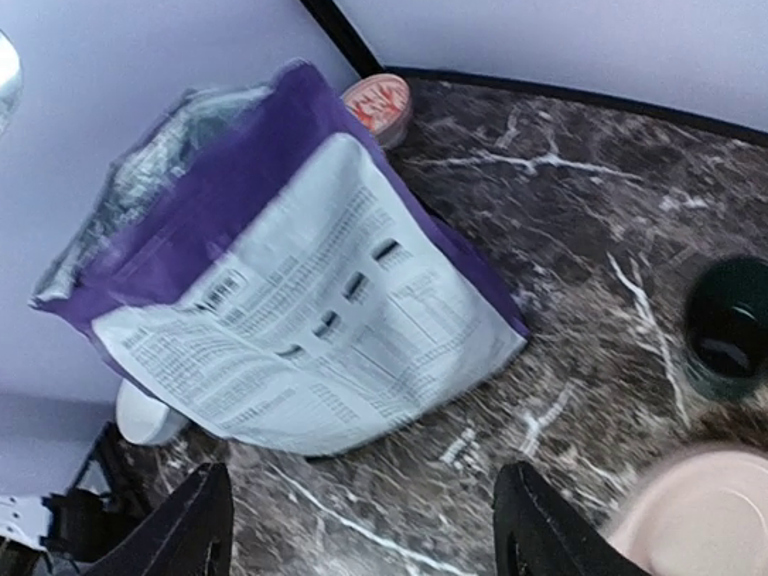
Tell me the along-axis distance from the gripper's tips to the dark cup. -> 6.9 inches
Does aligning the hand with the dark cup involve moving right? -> yes
